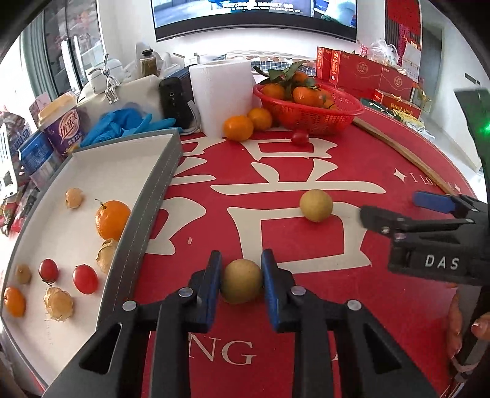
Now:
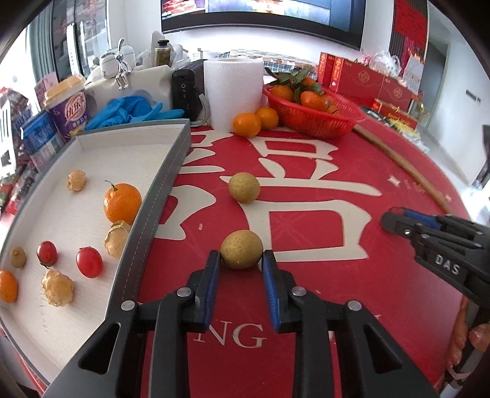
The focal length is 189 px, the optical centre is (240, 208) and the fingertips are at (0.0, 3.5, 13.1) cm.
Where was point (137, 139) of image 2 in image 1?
[128, 152]
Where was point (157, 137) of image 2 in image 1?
[147, 149]
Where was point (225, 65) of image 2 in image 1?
[210, 69]
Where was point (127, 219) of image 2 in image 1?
[116, 236]
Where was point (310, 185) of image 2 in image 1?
[307, 188]
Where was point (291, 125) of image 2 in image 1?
[286, 124]
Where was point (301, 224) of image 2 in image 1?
[296, 231]
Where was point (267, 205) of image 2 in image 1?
[260, 213]
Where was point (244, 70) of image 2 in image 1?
[230, 72]
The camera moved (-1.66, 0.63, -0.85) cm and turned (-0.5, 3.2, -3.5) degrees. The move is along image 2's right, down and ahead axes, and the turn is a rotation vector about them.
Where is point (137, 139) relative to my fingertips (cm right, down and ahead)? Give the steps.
Match in image 1: (128, 152)
Lens distortion: noticeable, but triangulation still works here
Corrected for the turn = (128, 152) rotated by (0.5, -3.2, 3.5) degrees = (117, 141)
Disparity in x = 117 - 137 = -20 px
Pixels from centre = 117 - 240 = -123 px
Depth = (focal length × move right - pixels from centre × move ahead) / disparity = (189 × (-1.66) - (-123) × (-0.85)) / (-20) = (-313.74 - 104.55) / (-20) = -418.29 / (-20) = 20.9 cm
Right of the camera ≈ -13.6 cm
Down from the camera ≈ -9.1 cm
Offset = (right, down, depth) - fingertips = (-13.6, -9.1, 20.9) - (0.0, 3.5, 13.1) = (-13.6, -12.6, 7.8) cm
Between the fingers? no
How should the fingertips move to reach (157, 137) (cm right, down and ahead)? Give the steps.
Match in image 1: (147, 149)
Lens distortion: noticeable, but triangulation still works here
Corrected for the turn = (147, 149) rotated by (0.5, -3.2, 3.5) degrees = (137, 139)
Disparity in x = 137 - 157 = -20 px
Pixels from centre = 137 - 240 = -103 px
Depth = (focal length × move right - pixels from centre × move ahead) / disparity = (189 × (-1.66) - (-103) × (-0.85)) / (-20) = (-313.74 - 87.55) / (-20) = -401.29 / (-20) = 20.1 cm
Right of the camera ≈ -10.0 cm
Down from the camera ≈ -8.6 cm
Offset = (right, down, depth) - fingertips = (-10.0, -8.6, 20.1) - (0.0, 3.5, 13.1) = (-10.0, -12.1, 7.0) cm
Between the fingers? no
